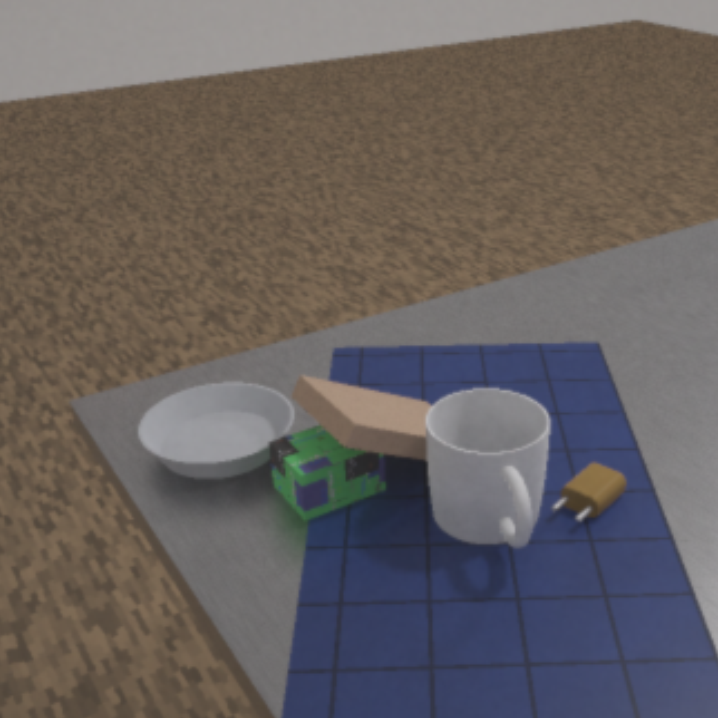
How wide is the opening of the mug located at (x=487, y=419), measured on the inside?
about 7.9 centimetres
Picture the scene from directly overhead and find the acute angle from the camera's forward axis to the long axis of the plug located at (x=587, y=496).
about 45°
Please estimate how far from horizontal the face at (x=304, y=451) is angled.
about 0°
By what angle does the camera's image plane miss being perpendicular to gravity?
about 62°
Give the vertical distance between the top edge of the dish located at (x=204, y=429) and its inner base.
about 2.0 centimetres
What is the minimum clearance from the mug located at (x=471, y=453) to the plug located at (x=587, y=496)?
about 0.8 centimetres
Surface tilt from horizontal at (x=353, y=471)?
about 89°
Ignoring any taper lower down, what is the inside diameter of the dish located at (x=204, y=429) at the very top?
about 11.3 centimetres
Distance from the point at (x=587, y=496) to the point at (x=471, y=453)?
about 10.4 centimetres
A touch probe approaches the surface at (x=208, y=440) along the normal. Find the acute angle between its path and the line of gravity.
about 0°
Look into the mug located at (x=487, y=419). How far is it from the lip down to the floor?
about 7.2 centimetres
